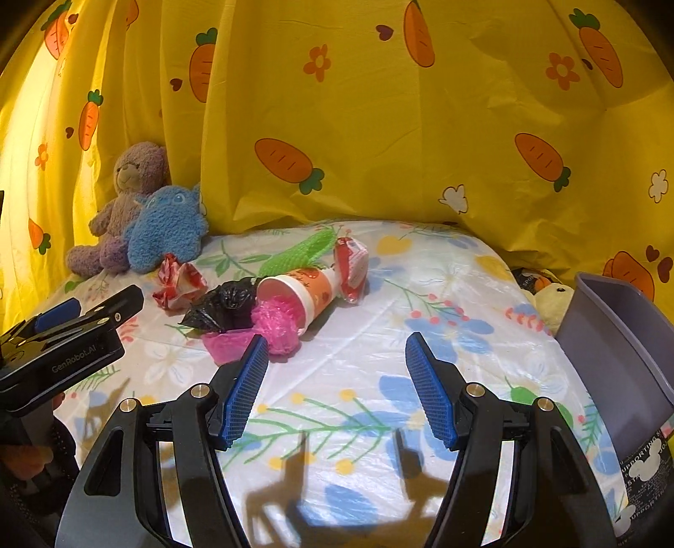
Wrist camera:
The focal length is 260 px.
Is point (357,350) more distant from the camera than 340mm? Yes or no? no
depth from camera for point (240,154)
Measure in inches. 17.6
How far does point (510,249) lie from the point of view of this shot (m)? 0.479
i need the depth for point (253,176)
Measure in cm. 49.8
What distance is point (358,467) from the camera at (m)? 0.153
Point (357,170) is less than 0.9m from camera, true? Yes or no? yes
